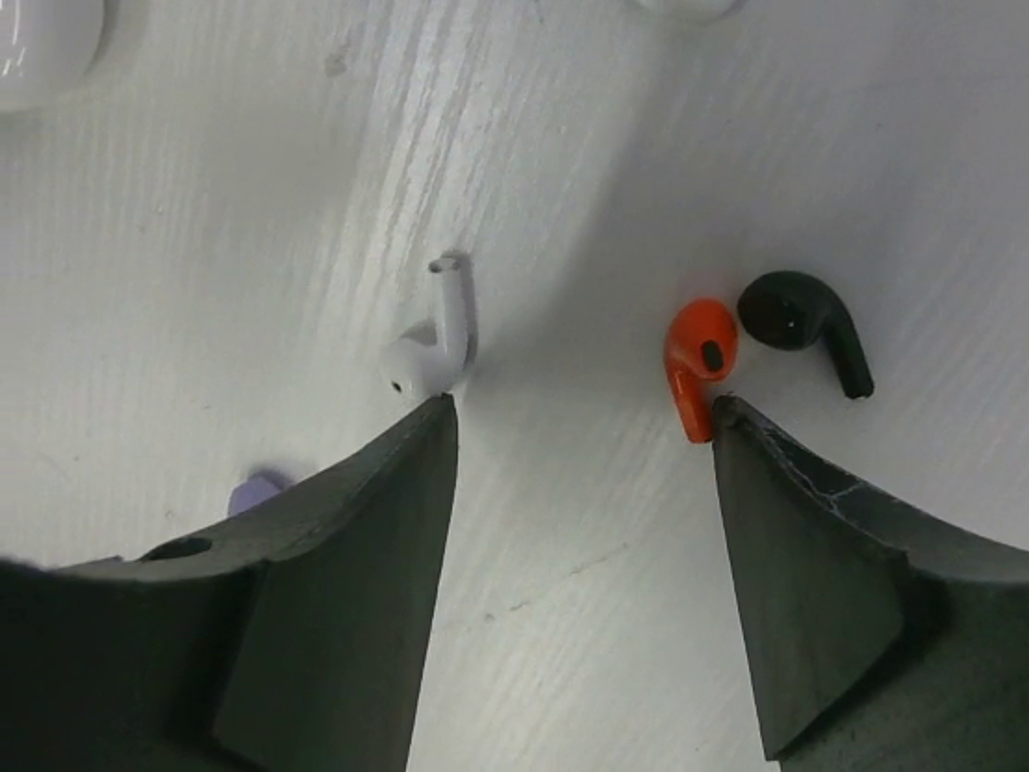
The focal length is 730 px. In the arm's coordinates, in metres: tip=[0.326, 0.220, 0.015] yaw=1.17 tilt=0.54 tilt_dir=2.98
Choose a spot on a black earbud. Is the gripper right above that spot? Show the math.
Black earbud: pixel (788, 308)
Where the gripper would land: (587, 400)
Error right in the picture ≈ 0.038 m
Error up in the picture ≈ 0.025 m
Picture right, in the arm's axes = (cos(yaw), sin(yaw)) = (cos(1.17), sin(1.17)) = (0.390, 0.921)
Picture up, in the arm's axes = (-sin(yaw), cos(yaw)) = (-0.921, 0.390)
Move = error right × picture right + error up × picture up = 0.038 × (0.390, 0.921) + 0.025 × (-0.921, 0.390) = (-0.008, 0.045) m
Goal = tip + move = (0.326, 0.220) + (-0.008, 0.045) = (0.318, 0.265) m
Length of the move = √((-0.008)² + 0.045²) = 0.046 m
Lined up (within 0.02 m)? 0.046 ≥ 0.02, so no
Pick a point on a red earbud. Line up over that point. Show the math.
Red earbud: pixel (701, 334)
Where the gripper would land: (587, 400)
Error right in the picture ≈ 0.024 m
Error up in the picture ≈ 0.019 m
Picture right, in the arm's axes = (cos(yaw), sin(yaw)) = (cos(1.17), sin(1.17)) = (0.390, 0.921)
Picture up, in the arm's axes = (-sin(yaw), cos(yaw)) = (-0.921, 0.390)
Move = error right × picture right + error up × picture up = 0.024 × (0.390, 0.921) + 0.019 × (-0.921, 0.390) = (-0.008, 0.030) m
Goal = tip + move = (0.326, 0.220) + (-0.008, 0.030) = (0.318, 0.250) m
Length of the move = √((-0.008)² + 0.030²) = 0.031 m
Lined up to begin with (within 0.02 m)? 0.031 ≥ 0.02, so no
